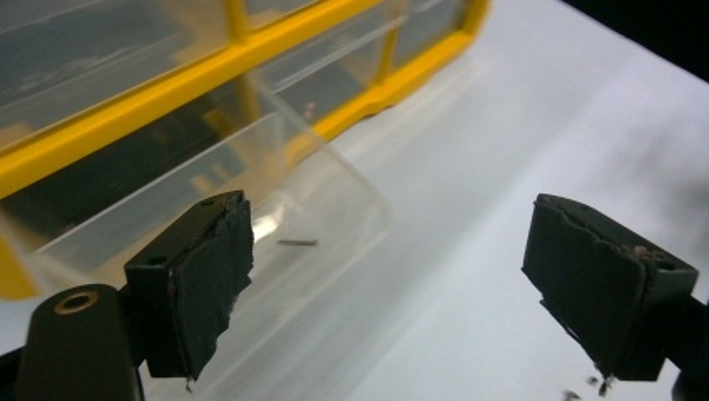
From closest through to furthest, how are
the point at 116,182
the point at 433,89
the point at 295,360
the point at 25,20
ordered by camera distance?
the point at 25,20
the point at 295,360
the point at 116,182
the point at 433,89

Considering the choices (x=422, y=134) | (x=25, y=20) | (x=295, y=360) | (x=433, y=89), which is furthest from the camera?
(x=433, y=89)

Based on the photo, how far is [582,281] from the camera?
7.7 cm

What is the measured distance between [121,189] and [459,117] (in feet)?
0.899

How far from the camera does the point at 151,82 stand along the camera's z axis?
15.0 cm

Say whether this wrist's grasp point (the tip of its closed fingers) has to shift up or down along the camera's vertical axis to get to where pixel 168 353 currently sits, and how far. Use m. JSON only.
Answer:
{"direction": "down", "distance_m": 0.021}

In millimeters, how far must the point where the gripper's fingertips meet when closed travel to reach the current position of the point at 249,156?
103

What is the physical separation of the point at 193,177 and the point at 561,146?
307 millimetres

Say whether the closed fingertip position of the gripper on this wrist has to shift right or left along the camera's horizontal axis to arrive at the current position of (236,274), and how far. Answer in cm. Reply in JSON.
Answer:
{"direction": "left", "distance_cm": 3.9}

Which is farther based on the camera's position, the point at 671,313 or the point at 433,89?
the point at 433,89

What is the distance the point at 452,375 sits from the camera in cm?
22.2

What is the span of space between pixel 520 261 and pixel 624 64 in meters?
0.290

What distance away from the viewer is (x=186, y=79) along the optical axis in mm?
157

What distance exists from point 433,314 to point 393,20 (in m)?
0.195

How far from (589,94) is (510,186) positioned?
0.523ft

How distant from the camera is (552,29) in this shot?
410 mm

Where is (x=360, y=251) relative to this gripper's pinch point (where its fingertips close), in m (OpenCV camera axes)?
(-0.006, 0.028, 0.140)

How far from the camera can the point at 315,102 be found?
253 mm

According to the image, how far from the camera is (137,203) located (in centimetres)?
15.4

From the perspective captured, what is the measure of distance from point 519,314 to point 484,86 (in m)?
0.217

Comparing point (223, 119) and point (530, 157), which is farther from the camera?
point (530, 157)

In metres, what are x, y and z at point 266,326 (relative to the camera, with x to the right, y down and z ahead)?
(-0.054, 0.077, 0.223)

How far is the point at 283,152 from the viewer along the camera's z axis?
0.209 metres

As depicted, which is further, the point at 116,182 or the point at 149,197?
the point at 116,182

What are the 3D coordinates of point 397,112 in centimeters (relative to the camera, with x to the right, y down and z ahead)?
(3.8, -7.8, 32.2)

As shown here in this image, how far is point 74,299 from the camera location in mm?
65

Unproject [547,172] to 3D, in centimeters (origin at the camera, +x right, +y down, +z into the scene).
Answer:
(16.5, -2.4, 30.9)
